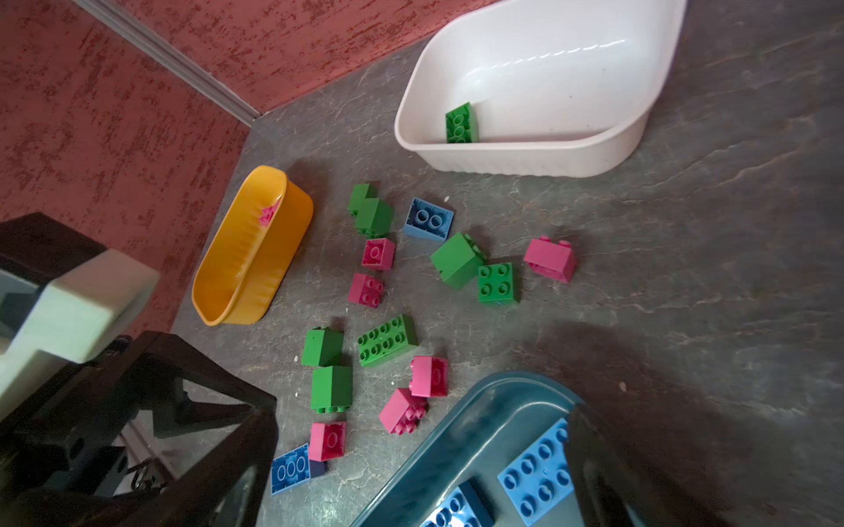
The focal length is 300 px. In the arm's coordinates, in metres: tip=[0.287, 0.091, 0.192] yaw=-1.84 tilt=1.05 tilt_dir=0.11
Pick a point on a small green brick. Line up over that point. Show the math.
Small green brick: at (391, 339)
Going straight down, the gripper lands at: (539, 416)
Offset right in the image ≈ -0.132 m
Offset up in the image ≈ 0.068 m
Image right, in the arm's axes = (cos(yaw), sin(yaw)) = (cos(-1.84), sin(-1.84)) = (-0.266, -0.964)
Image up, in the arm's axes = (-sin(yaw), cos(yaw)) = (0.964, -0.266)
Move = offset right · image right + offset up · image up = -0.132 · (-0.266, -0.964) + 0.068 · (0.964, -0.266) = (0.101, 0.109) m
Target = tip + move = (0.287, 0.091) + (0.101, 0.109) = (0.388, 0.200) m
Distance to move = √(0.101² + 0.109²) = 0.149 m
Lined up before the move (within 0.02 m)? 0.149 ≥ 0.02, so no
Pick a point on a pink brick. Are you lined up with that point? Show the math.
Pink brick: at (402, 412)
Going straight down, the gripper lands at: (539, 416)
Offset right in the image ≈ -0.109 m
Offset up in the image ≈ 0.004 m
Image right, in the arm's axes = (cos(yaw), sin(yaw)) = (cos(-1.84), sin(-1.84)) = (-0.266, -0.964)
Image up, in the arm's axes = (-sin(yaw), cos(yaw)) = (0.964, -0.266)
Move = offset right · image right + offset up · image up = -0.109 · (-0.266, -0.964) + 0.004 · (0.964, -0.266) = (0.033, 0.104) m
Target = tip + move = (0.287, 0.091) + (0.033, 0.104) = (0.320, 0.195) m
Distance to move = √(0.033² + 0.104²) = 0.109 m
Lined up (within 0.02 m)? 0.109 ≥ 0.02, so no
